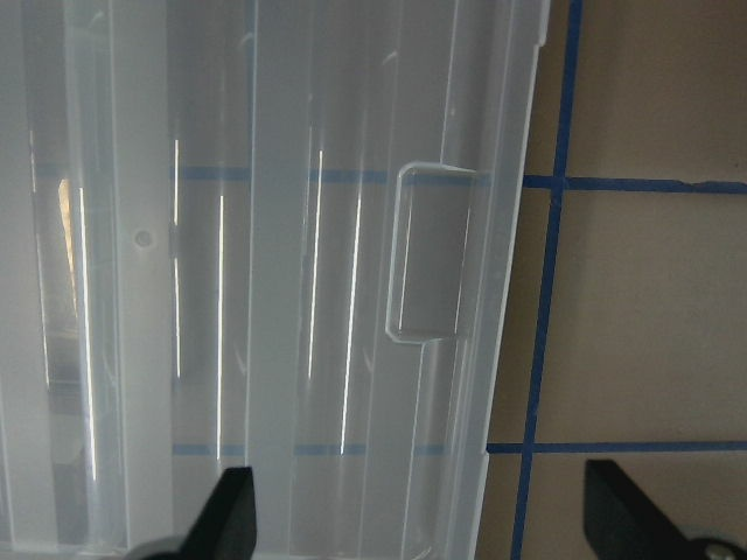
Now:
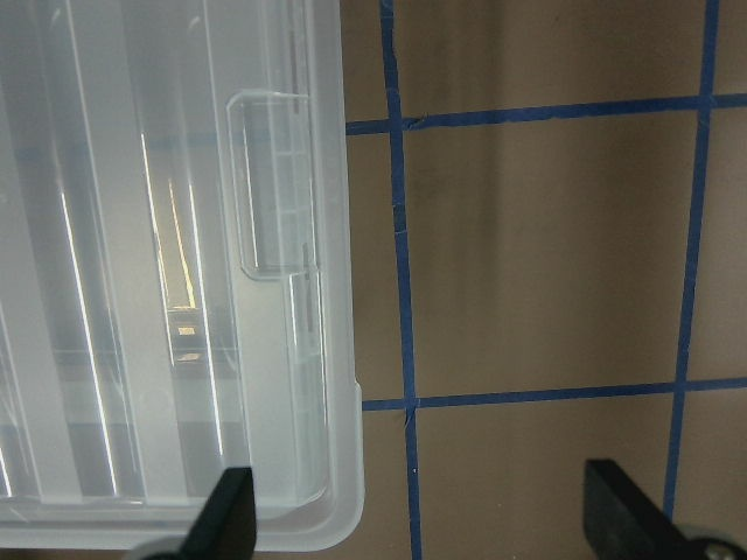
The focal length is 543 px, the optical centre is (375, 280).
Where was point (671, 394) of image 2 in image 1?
[520, 455]
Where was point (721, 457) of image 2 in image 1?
[566, 518]
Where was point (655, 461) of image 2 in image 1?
[504, 518]
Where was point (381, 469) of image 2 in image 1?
hidden
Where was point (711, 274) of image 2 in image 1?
[559, 343]
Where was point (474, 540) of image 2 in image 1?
out of view
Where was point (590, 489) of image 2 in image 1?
on the gripper
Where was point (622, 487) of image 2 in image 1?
on the gripper
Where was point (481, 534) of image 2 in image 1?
out of view
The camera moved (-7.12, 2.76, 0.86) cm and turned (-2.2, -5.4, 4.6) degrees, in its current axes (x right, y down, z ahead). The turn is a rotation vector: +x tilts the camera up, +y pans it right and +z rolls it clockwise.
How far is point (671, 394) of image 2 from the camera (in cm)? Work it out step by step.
In image 1: (520, 455)
Lens distortion: small
With the camera's turn undone = (520, 455) rotated by (2.2, 5.4, -4.6) degrees = (588, 423)
Disparity in x = 588 - 671 = -83 px
Pixels from centre = 588 - 375 = 213 px
Depth = (focal length * move right - pixels from centre * move ahead) / disparity = (543 * (-7.12) - 213 * 0.86) / (-83) = (-3866.16 - 183.18) / (-83) = -4049.34 / (-83) = 48.8 cm
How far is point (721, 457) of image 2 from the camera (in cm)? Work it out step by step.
In image 1: (566, 518)
Lens distortion: small
With the camera's turn undone = (566, 518) rotated by (2.2, 5.4, -4.6) degrees = (640, 484)
Disparity in x = 640 - 721 = -81 px
Pixels from centre = 640 - 375 = 265 px
Depth = (focal length * move right - pixels from centre * move ahead) / disparity = (543 * (-7.12) - 265 * 0.86) / (-81) = (-3866.16 - 227.9) / (-81) = -4094.06 / (-81) = 50.5 cm
